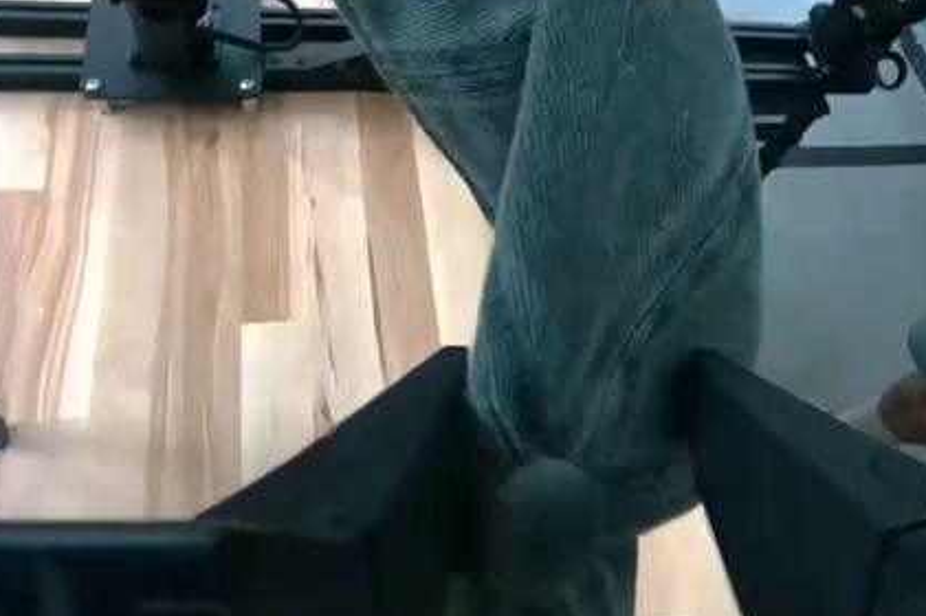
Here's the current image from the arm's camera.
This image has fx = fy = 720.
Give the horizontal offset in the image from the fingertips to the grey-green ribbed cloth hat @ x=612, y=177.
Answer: right 0.3 cm
